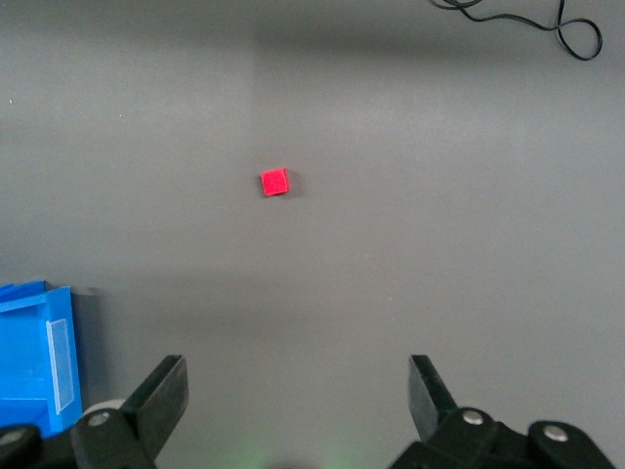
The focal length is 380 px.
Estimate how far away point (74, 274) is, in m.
0.65
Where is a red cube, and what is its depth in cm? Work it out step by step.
Pixel: (274, 180)
Edges: (263, 184), (287, 179)
Size in pixels = √((287 − 263)² + (184 − 179)²) = 25 px
Actual size ≈ 3.7 cm
Distance from the camera = focal length × actual size ÷ size in pixels = 380 × 3.7 ÷ 25 = 56.2 cm
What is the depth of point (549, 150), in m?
0.58
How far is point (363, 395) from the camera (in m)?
0.67
